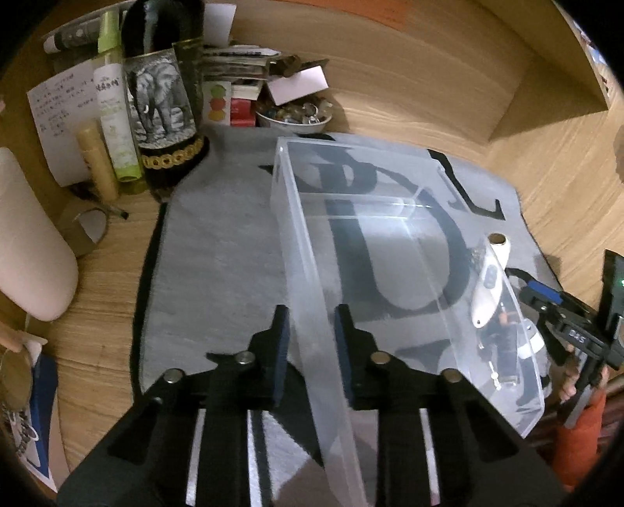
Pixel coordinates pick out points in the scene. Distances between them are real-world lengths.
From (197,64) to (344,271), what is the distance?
0.216m

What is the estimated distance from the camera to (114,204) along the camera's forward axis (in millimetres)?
203

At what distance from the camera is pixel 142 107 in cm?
12.4

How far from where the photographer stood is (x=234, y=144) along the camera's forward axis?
24.5 centimetres

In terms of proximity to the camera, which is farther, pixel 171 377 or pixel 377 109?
pixel 377 109

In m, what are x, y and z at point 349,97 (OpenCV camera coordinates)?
(0.061, -0.256, 0.333)

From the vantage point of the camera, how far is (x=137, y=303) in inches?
6.18

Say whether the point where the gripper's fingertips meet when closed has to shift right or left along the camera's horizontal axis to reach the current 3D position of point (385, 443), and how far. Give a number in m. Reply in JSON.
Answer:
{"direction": "right", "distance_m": 0.018}

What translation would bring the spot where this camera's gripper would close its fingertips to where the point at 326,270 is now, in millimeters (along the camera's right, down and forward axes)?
(12, -20, 69)

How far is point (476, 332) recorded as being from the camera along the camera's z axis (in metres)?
0.166

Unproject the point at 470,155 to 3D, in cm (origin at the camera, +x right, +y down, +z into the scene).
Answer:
(38.4, -23.4, 45.3)

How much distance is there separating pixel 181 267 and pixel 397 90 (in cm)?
41.6

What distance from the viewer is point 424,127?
39.3 cm

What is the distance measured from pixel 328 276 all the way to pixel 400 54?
14.40 inches

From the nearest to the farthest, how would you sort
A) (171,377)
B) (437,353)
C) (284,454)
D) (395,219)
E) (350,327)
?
1. (171,377)
2. (350,327)
3. (284,454)
4. (437,353)
5. (395,219)

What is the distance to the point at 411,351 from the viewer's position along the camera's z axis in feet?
0.570

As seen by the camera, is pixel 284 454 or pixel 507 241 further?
pixel 507 241

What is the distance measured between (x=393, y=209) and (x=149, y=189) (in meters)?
0.267

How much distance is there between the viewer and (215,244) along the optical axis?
0.637ft

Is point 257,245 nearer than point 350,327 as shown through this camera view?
No

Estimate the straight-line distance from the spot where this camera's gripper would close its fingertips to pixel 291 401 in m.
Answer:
0.066

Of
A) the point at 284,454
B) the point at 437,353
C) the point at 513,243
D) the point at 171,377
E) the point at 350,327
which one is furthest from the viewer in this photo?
the point at 513,243

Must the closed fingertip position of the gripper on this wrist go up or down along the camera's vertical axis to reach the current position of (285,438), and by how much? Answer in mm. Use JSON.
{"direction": "down", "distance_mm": 88}

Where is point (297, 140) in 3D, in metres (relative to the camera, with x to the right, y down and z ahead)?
(-0.011, -0.084, 0.165)

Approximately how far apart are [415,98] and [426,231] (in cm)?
28.4

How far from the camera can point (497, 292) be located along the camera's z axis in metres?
0.148

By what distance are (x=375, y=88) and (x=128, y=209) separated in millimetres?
399
